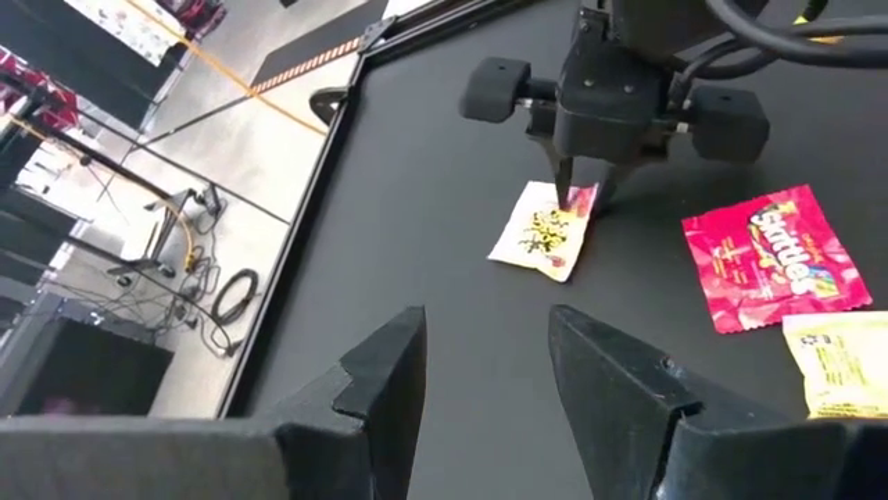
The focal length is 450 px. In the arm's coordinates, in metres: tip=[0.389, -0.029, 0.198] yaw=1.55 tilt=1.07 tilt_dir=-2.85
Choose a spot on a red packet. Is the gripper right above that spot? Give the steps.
Red packet: pixel (774, 265)
Spot straight below the gripper: (641, 474)
Error right in the picture ~ 0.102 m
Error up in the picture ~ 0.101 m
Picture right, in the arm's axes = (cos(yaw), sin(yaw)) = (cos(1.55), sin(1.55)) = (0.021, 1.000)
Picture up, in the arm's axes = (-sin(yaw), cos(yaw)) = (-1.000, 0.021)
Move = error right * picture right + error up * picture up = 0.102 * (0.021, 1.000) + 0.101 * (-1.000, 0.021) = (-0.099, 0.104) m
New position = tip + move = (0.389, -0.029) + (-0.099, 0.104) = (0.290, 0.075) m
Length of the move = sqrt((-0.099)**2 + 0.104**2) = 0.144 m
Lined up (within 0.02 m)? 0.144 >= 0.02, so no
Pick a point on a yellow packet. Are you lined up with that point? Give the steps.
Yellow packet: pixel (837, 340)
Spot straight below the gripper: (641, 474)
Error right in the picture ~ 0.110 m
Error up in the picture ~ 0.049 m
Picture right, in the arm's axes = (cos(yaw), sin(yaw)) = (cos(1.55), sin(1.55)) = (0.021, 1.000)
Picture up, in the arm's axes = (-sin(yaw), cos(yaw)) = (-1.000, 0.021)
Move = error right * picture right + error up * picture up = 0.110 * (0.021, 1.000) + 0.049 * (-1.000, 0.021) = (-0.047, 0.111) m
New position = tip + move = (0.389, -0.029) + (-0.047, 0.111) = (0.342, 0.082) m
Length of the move = sqrt((-0.047)**2 + 0.111**2) = 0.121 m
Lined up (within 0.02 m)? 0.121 >= 0.02, so no
